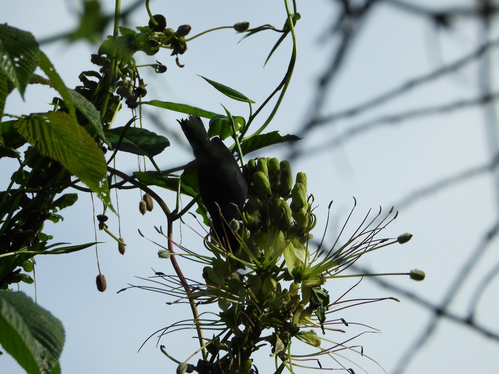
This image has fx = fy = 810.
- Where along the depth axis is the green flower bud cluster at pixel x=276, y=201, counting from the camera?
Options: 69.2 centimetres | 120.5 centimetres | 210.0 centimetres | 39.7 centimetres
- 69.2 centimetres
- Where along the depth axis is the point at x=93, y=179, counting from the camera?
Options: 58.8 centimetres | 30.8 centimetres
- 58.8 centimetres
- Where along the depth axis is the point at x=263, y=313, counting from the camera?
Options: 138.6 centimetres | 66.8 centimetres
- 66.8 centimetres
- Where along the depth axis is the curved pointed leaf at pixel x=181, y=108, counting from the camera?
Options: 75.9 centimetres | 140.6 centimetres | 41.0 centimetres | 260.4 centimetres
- 75.9 centimetres
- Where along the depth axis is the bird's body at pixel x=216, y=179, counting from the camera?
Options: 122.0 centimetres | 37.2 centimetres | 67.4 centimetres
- 67.4 centimetres
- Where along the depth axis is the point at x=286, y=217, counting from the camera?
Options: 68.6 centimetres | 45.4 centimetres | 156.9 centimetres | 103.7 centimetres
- 68.6 centimetres
